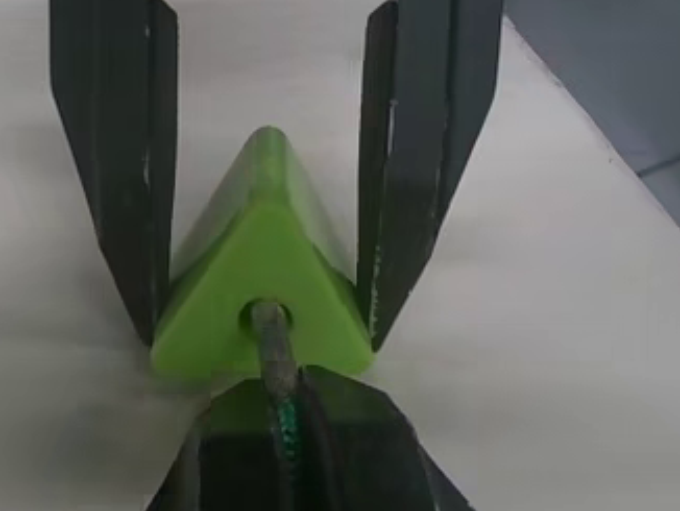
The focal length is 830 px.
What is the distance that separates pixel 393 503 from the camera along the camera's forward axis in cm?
7.0

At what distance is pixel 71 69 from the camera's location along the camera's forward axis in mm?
114

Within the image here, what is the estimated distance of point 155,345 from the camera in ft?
0.378

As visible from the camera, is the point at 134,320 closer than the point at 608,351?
Yes

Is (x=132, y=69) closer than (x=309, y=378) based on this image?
No

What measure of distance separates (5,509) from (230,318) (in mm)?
40

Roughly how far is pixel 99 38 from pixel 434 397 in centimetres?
7.1

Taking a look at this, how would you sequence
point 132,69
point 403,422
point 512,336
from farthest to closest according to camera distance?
point 512,336, point 132,69, point 403,422

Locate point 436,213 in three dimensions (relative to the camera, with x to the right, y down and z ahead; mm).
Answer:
(13, -6, 122)

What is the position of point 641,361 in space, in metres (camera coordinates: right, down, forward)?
(0.048, 0.017, 0.141)

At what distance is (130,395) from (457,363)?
0.168 feet

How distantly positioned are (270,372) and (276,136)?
0.143 ft

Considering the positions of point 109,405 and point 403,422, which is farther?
point 109,405

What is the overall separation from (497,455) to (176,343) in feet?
0.159

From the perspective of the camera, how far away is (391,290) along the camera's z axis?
122 millimetres

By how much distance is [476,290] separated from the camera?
14.8cm

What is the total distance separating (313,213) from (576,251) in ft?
0.206

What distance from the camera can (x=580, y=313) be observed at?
14.8 cm

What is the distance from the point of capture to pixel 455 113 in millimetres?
119

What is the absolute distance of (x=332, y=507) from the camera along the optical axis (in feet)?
0.227

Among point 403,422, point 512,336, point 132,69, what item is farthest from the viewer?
point 512,336

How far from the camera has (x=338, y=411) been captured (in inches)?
3.23

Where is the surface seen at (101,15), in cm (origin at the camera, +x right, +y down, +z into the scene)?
(-3.2, -3.3, 11.2)
